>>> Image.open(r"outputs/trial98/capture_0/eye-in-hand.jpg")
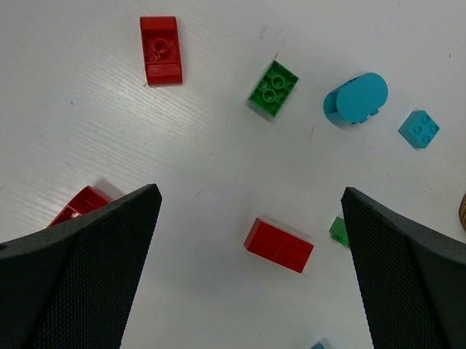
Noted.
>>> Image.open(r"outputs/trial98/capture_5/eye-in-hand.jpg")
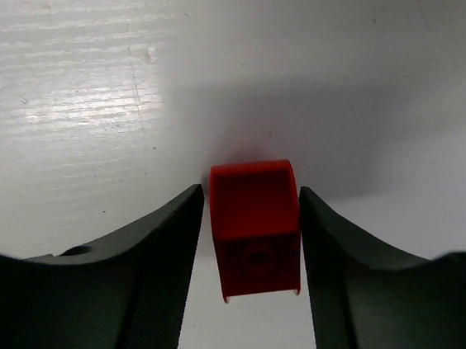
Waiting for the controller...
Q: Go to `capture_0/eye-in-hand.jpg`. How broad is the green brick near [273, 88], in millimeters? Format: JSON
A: {"answer_mm": 32}
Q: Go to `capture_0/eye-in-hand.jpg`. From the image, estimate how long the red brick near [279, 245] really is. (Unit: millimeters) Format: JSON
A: {"answer_mm": 66}
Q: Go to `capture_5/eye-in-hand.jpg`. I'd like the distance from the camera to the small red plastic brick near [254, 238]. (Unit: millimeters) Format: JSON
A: {"answer_mm": 115}
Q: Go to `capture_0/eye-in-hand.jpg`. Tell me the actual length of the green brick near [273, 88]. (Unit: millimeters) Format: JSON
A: {"answer_mm": 48}
